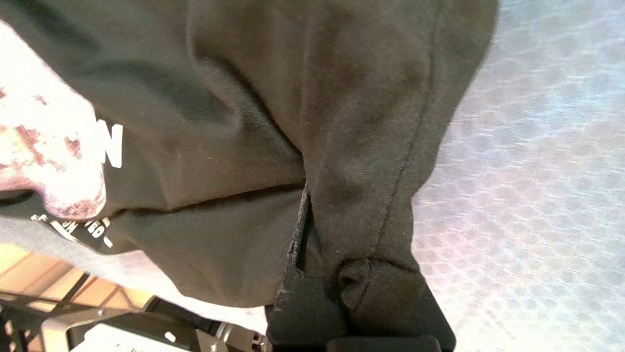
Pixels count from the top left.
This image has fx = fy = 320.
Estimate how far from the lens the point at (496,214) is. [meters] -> about 0.138 m
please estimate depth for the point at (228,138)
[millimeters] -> about 124 mm
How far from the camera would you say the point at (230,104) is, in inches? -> about 4.6 in
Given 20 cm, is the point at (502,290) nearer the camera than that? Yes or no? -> yes
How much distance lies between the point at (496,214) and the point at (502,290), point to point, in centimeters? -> about 4.6 cm
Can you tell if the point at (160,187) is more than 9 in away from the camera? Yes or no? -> no
